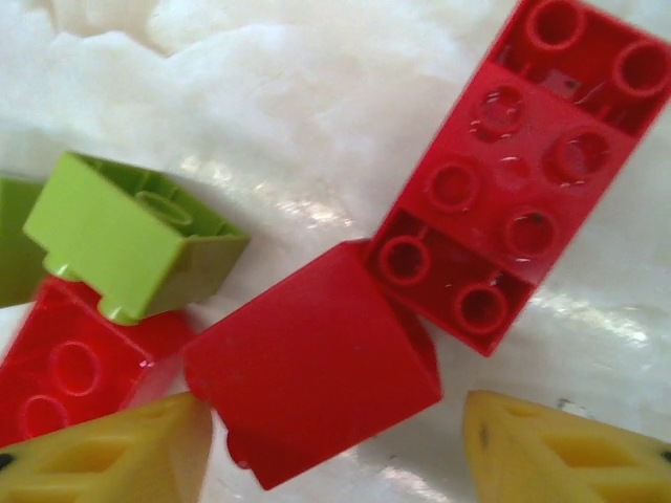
1. In image pixel coordinates, with x growing rightward, does the larger red brick at 514,169 have a larger x value than the lime green brick at 137,236?
yes
2. Which side of the larger red brick at 514,169 needs a block so the lime green brick at 137,236 can't slide sideways into it, right or left, from the camera's view?
left
